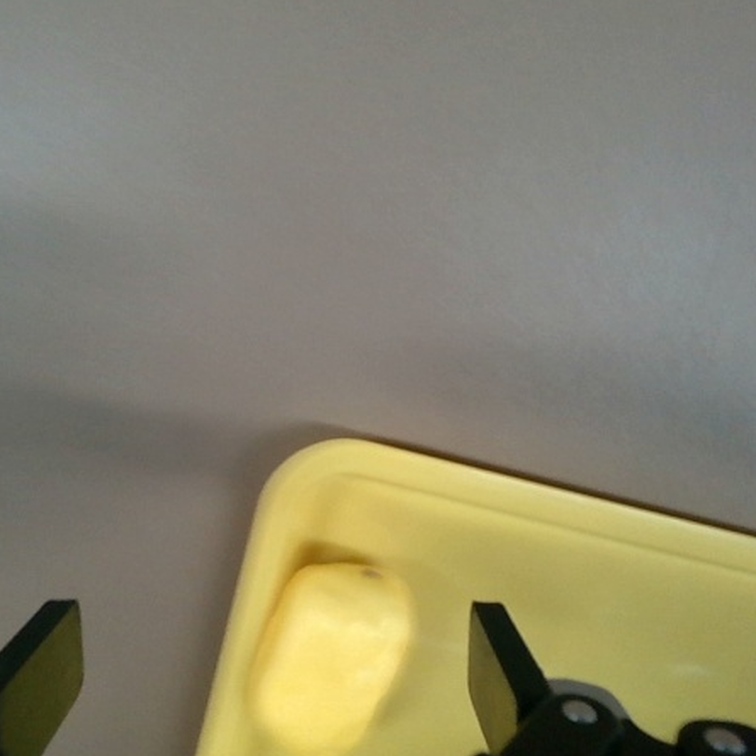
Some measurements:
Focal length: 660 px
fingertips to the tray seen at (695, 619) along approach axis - 0.140 m.
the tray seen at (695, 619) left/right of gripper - Right.
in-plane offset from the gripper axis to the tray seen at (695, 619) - Right by 0.188 m; down by 0.055 m.
